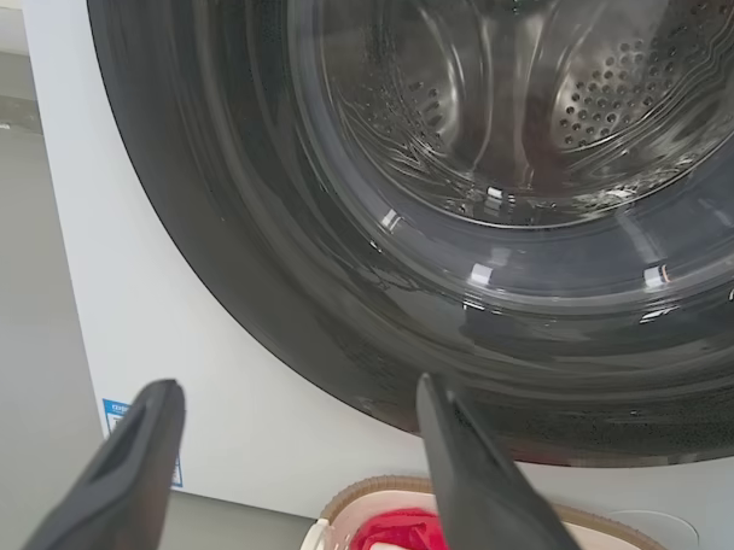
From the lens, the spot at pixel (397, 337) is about forty-two centimetres away.
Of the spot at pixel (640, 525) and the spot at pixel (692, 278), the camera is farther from the spot at pixel (640, 525).
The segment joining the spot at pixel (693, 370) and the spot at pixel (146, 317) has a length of thirty-nine centimetres.
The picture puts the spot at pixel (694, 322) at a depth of forty centimetres.
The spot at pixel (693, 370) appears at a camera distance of forty centimetres.
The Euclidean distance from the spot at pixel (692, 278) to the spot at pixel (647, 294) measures three centimetres.
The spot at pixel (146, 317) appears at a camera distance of forty-four centimetres.
